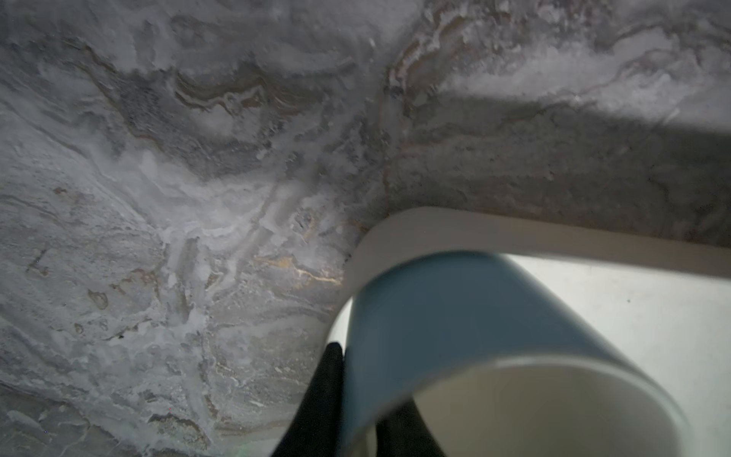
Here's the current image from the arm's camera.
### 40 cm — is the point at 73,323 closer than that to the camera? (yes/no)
Yes.

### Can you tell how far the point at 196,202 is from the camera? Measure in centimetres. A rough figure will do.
16 cm.

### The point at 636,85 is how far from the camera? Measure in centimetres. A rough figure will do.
14 cm.

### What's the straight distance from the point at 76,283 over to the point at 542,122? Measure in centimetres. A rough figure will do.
32 cm.

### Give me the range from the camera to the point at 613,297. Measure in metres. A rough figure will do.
0.16 m.

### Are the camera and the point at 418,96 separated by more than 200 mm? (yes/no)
No.

